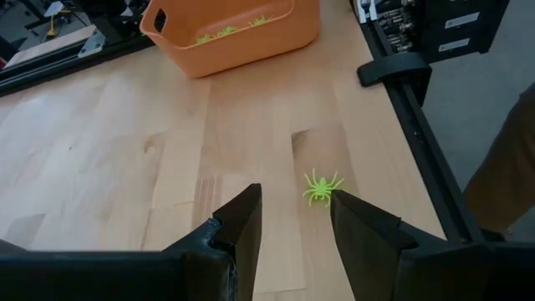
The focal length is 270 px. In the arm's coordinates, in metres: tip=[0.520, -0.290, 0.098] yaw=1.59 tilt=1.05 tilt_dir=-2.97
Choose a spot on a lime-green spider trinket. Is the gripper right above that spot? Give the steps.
Lime-green spider trinket: pixel (322, 186)
Spot straight below the gripper: (321, 267)
Gap right in the picture ≈ 0.008 m
Gap up in the picture ≈ 0.058 m
Picture right, in the arm's axes = (cos(yaw), sin(yaw)) = (cos(1.59), sin(1.59)) = (-0.019, 1.000)
Picture up, in the arm's axes = (-sin(yaw), cos(yaw)) = (-1.000, -0.019)
Move = gap right × picture right + gap up × picture up = 0.008 × (-0.019, 1.000) + 0.058 × (-1.000, -0.019) = (-0.058, 0.007) m
New position = tip + move = (0.520, -0.290) + (-0.058, 0.007) = (0.462, -0.283) m
Distance to move = √((-0.058)² + 0.007²) = 0.058 m
Lined up (within 0.02 m)? 0.058 ≥ 0.02, so no
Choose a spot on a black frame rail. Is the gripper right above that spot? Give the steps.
Black frame rail: pixel (422, 142)
Spot straight below the gripper: (321, 267)
Gap right in the picture ≈ 0.091 m
Gap up in the picture ≈ 0.085 m
Picture right, in the arm's axes = (cos(yaw), sin(yaw)) = (cos(1.59), sin(1.59)) = (-0.019, 1.000)
Picture up, in the arm's axes = (-sin(yaw), cos(yaw)) = (-1.000, -0.019)
Move = gap right × picture right + gap up × picture up = 0.091 × (-0.019, 1.000) + 0.085 × (-1.000, -0.019) = (-0.087, 0.089) m
New position = tip + move = (0.520, -0.290) + (-0.087, 0.089) = (0.433, -0.201) m
Distance to move = √((-0.087)² + 0.089²) = 0.124 m
Lined up (within 0.02 m)? 0.124 ≥ 0.02, so no
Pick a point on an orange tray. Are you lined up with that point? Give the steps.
Orange tray: pixel (235, 34)
Spot straight below the gripper: (321, 267)
Gap right in the picture ≈ -0.059 m
Gap up in the picture ≈ 0.231 m
Picture right, in the arm's axes = (cos(yaw), sin(yaw)) = (cos(1.59), sin(1.59)) = (-0.019, 1.000)
Picture up, in the arm's axes = (-sin(yaw), cos(yaw)) = (-1.000, -0.019)
Move = gap right × picture right + gap up × picture up = -0.059 × (-0.019, 1.000) + 0.231 × (-1.000, -0.019) = (-0.230, -0.063) m
New position = tip + move = (0.520, -0.290) + (-0.230, -0.063) = (0.290, -0.353) m
Distance to move = √((-0.230)² + (-0.063)²) = 0.238 m
Lined up (within 0.02 m)? 0.238 ≥ 0.02, so no
